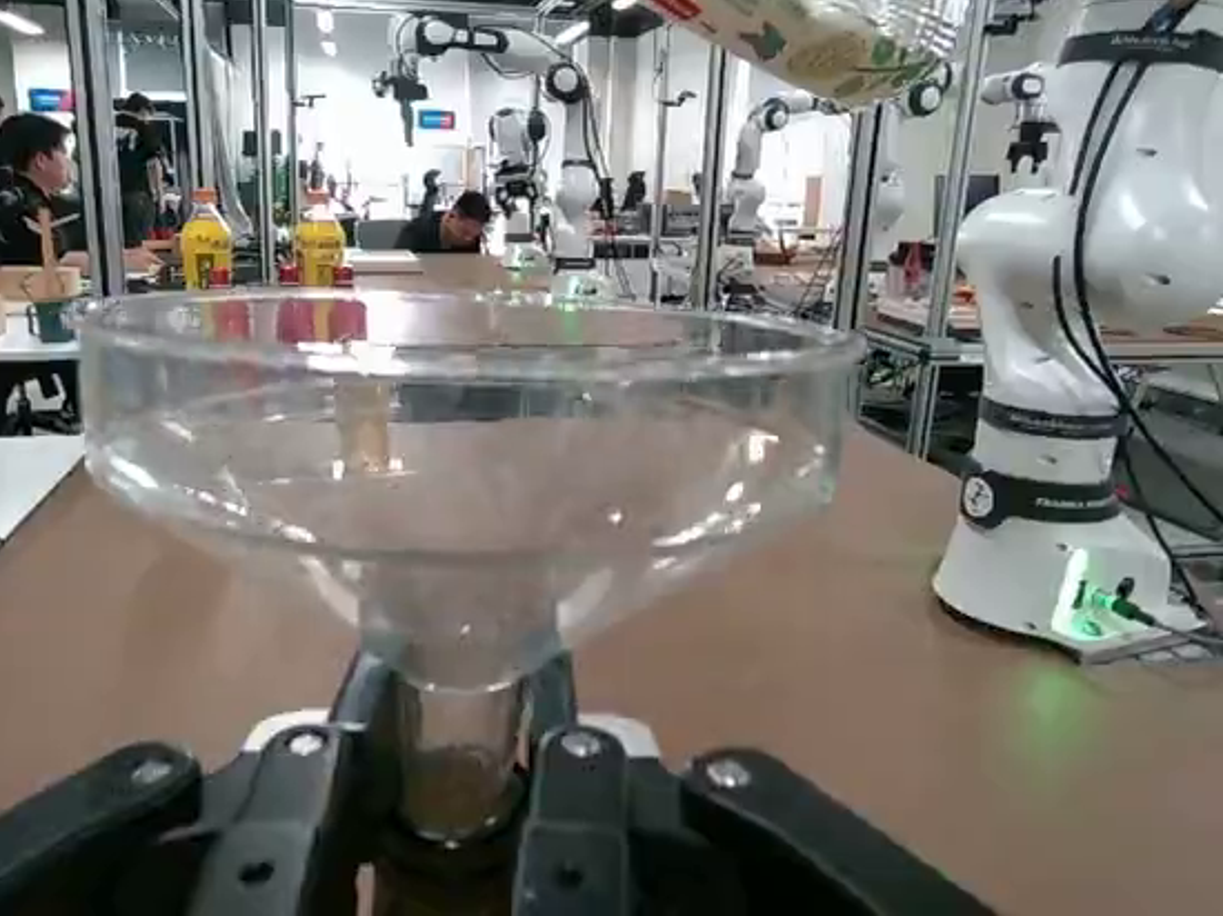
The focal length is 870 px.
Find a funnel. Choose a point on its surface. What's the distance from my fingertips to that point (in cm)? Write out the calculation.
Where the fingertips would meet: at (469, 674), depth ≈ 15.6 cm
Funnel: at (483, 472), depth ≈ 9.8 cm
Ahead = object depth − fingertip depth = 9.8 − 15.6 = -5.8 cm
Right of the fingertips ≈ 0.5 cm
Down from the fingertips ≈ -4.2 cm
Straight-line distance = √(ahead² + right² + down²) = √((-5.8)² + 0.5² + (-4.2)²) = 7.2 cm
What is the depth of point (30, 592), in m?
0.82
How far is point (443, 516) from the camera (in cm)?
9.9
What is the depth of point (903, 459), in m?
1.26
